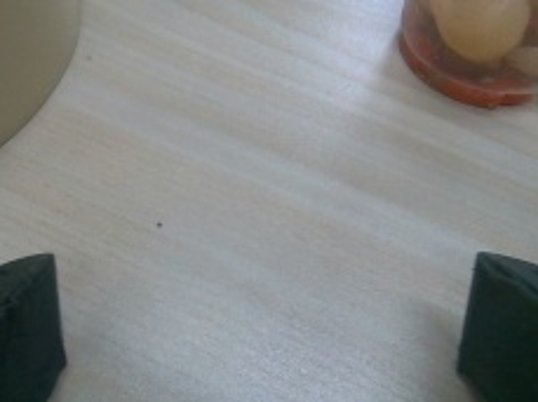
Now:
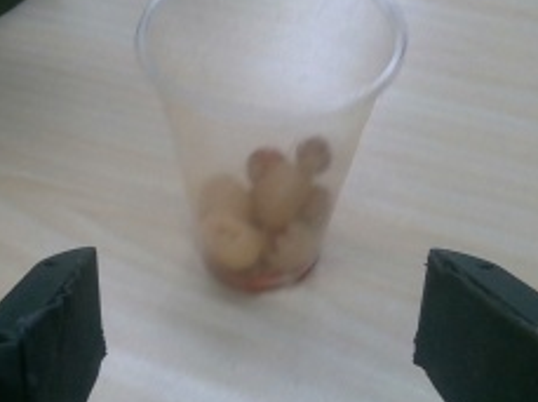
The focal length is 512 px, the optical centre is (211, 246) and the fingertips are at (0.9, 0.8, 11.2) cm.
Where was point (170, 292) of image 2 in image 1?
[361, 96]
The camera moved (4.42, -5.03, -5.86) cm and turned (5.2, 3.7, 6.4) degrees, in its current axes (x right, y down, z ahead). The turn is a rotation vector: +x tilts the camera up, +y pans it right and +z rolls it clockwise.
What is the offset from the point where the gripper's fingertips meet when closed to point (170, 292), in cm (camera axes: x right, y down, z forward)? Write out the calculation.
Match in image 1: (361, 96)
Lens distortion: small
Without the rotation = (361, 96) rotated by (-5.2, -3.7, -6.4) degrees = (308, 134)
Shift in y = 134 - 292 = -158 px
Pixels from centre = 134 - 246 = -112 px
Depth = (focal length · move down - pixels from centre · move ahead) / shift = (512 · (-5.03) - (-112) · (-5.86)) / (-158) = (-2575.36 - 656.32) / (-158) = -3231.68 / (-158) = 20.5 cm
Right of the camera = (x - centre x) · depth / focal length = (170 - 211) · 20.5 / 512 = -1.6 cm
Down from the camera = (y - centre y) · depth / focal length = (292 - 246) · 20.5 / 512 = 1.8 cm
Offset = (right, down, depth) - fingertips = (-1.6, 1.8, 20.5) - (0.9, 0.8, 11.2) = (-2.5, 1.0, 9.3) cm
Between the fingers? no
